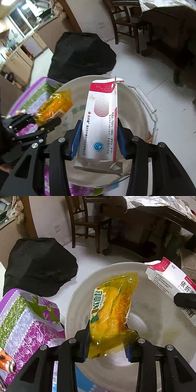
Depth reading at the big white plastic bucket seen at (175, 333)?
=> 17.3 cm
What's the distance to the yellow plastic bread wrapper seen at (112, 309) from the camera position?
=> 9.5 cm
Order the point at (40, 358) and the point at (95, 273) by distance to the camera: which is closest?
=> the point at (40, 358)
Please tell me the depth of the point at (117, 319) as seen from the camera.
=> 9.0 cm
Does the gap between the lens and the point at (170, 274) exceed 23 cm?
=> no
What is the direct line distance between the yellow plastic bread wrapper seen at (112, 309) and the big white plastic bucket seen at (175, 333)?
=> 21.0 cm
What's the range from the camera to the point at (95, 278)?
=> 17.5 cm
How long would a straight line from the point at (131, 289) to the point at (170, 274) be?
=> 7.3 cm
